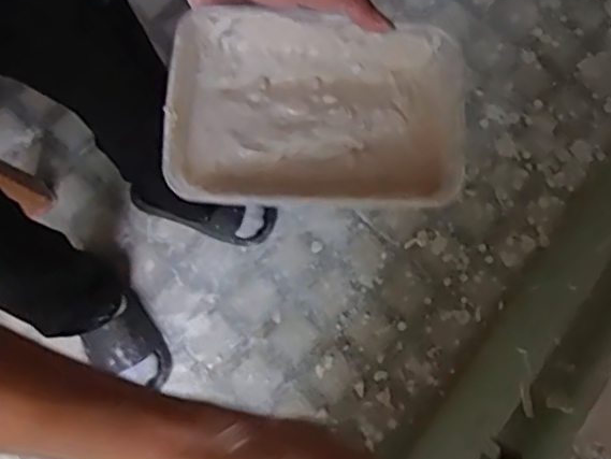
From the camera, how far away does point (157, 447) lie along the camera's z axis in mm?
284

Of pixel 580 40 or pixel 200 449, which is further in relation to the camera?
pixel 580 40

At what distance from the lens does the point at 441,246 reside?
1.261 meters

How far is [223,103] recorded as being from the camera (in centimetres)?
40.0

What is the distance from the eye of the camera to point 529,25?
1.348m

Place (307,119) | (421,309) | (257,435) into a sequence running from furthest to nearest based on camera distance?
(421,309) → (307,119) → (257,435)

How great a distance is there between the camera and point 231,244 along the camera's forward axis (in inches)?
50.17

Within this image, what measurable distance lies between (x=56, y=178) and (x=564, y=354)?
3.260 feet

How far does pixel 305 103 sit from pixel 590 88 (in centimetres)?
112.1

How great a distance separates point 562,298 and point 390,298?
318 millimetres

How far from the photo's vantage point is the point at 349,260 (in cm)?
127.2

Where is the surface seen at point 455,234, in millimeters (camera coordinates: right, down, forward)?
(290, 10, 1259)

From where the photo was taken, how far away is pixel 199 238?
50.62 inches

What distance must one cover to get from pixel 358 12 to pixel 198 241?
3.135 feet

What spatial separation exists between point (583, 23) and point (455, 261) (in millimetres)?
590

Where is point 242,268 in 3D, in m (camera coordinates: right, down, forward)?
(-0.119, 0.072, 1.279)

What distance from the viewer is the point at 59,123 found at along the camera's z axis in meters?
1.297

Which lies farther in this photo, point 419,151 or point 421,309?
point 421,309

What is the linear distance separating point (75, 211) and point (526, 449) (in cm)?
95.3

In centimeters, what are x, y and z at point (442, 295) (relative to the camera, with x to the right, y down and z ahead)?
(26.0, 12.2, 124.5)

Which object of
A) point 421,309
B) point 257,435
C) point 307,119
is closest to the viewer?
point 257,435

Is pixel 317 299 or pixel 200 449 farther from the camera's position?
pixel 317 299

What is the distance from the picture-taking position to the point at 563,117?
1.315m
